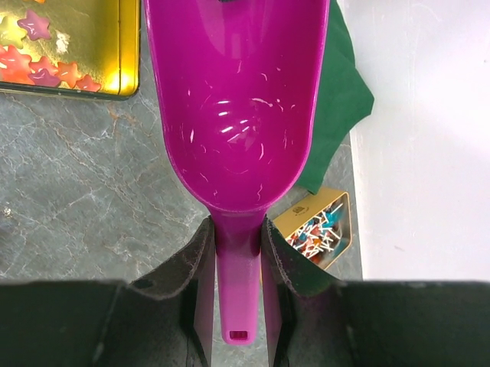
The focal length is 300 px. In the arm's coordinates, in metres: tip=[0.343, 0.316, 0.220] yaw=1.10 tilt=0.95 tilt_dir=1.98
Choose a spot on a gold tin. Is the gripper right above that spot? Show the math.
Gold tin: at (94, 34)
Going straight down, the gripper lands at: (107, 177)
Offset right in the picture: about -0.003 m
Offset up in the picture: about 0.132 m
Picture right, in the arm's axes = (cos(yaw), sin(yaw)) = (cos(1.10), sin(1.10)) = (0.454, 0.891)
Picture up, in the arm's axes = (-sin(yaw), cos(yaw)) = (-0.891, 0.454)
Move = offset right * picture right + offset up * picture up = -0.003 * (0.454, 0.891) + 0.132 * (-0.891, 0.454) = (-0.119, 0.057) m
Goal = tip + move = (0.343, 0.316) + (-0.119, 0.057) = (0.224, 0.373) m
Distance to move = sqrt((-0.119)^2 + 0.057^2) = 0.132 m
Lined up (within 0.02 m)? 0.132 >= 0.02, so no
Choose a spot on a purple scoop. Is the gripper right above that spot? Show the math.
Purple scoop: at (237, 63)
Going straight down, the gripper lands at: (107, 177)
Offset right in the picture: about -0.013 m (as if seen from straight overhead; perspective puts the point's pixel right of the landing spot)
Offset up in the picture: about 0.073 m
Picture right, in the arm's axes = (cos(yaw), sin(yaw)) = (cos(1.10), sin(1.10)) = (0.454, 0.891)
Picture up, in the arm's axes = (-sin(yaw), cos(yaw)) = (-0.891, 0.454)
Move = offset right * picture right + offset up * picture up = -0.013 * (0.454, 0.891) + 0.073 * (-0.891, 0.454) = (-0.071, 0.022) m
Goal = tip + move = (0.343, 0.316) + (-0.071, 0.022) = (0.272, 0.338) m
Distance to move = sqrt((-0.071)^2 + 0.022^2) = 0.074 m
Lined up (within 0.02 m)? 0.074 >= 0.02, so no
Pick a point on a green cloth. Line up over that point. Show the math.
Green cloth: at (346, 101)
Going straight down, the gripper lands at: (107, 177)
Offset right in the picture: about 0.377 m
Offset up in the picture: about 0.091 m
Picture right, in the arm's axes = (cos(yaw), sin(yaw)) = (cos(1.10), sin(1.10)) = (0.454, 0.891)
Picture up, in the arm's axes = (-sin(yaw), cos(yaw)) = (-0.891, 0.454)
Move = offset right * picture right + offset up * picture up = 0.377 * (0.454, 0.891) + 0.091 * (-0.891, 0.454) = (0.090, 0.377) m
Goal = tip + move = (0.343, 0.316) + (0.090, 0.377) = (0.433, 0.693) m
Distance to move = sqrt(0.090^2 + 0.377^2) = 0.388 m
Lined up before moving (within 0.02 m)? 0.388 >= 0.02, so no
